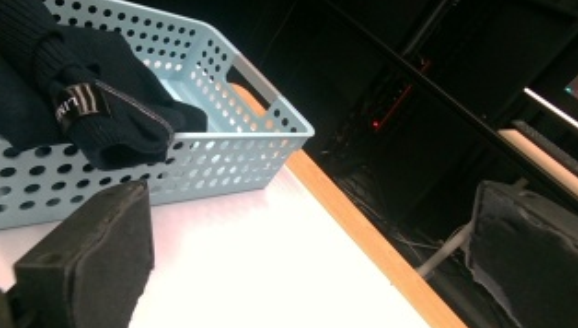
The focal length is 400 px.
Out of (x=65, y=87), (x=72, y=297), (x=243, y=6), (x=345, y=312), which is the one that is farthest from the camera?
(x=243, y=6)

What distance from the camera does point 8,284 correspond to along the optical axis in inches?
8.62

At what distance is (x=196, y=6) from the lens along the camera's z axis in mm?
1299

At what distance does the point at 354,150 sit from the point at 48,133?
6.353ft

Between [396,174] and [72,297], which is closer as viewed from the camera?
[72,297]

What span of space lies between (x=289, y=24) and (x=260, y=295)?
1.281m

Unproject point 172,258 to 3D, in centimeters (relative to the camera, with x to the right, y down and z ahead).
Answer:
(-8.8, 7.1, 29.5)

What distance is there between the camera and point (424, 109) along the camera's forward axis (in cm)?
181.7

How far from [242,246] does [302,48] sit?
124.1 centimetres

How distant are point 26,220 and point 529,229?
0.273m

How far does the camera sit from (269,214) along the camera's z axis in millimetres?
401

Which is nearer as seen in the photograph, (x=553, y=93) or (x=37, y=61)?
(x=37, y=61)

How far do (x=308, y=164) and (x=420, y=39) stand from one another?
1.560 meters

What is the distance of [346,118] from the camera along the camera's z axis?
1.638 m

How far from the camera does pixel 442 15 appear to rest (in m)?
1.836

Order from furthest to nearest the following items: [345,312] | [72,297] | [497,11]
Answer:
[497,11]
[345,312]
[72,297]

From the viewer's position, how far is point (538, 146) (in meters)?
1.310

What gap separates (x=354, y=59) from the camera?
4.825 feet

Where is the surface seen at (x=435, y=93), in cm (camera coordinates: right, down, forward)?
(39.6, -19.2, 110.5)

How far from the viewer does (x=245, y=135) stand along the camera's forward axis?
0.323 metres

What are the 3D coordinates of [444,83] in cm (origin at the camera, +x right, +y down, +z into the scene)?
(68.9, -35.5, 180.8)

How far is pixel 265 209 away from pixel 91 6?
258 mm
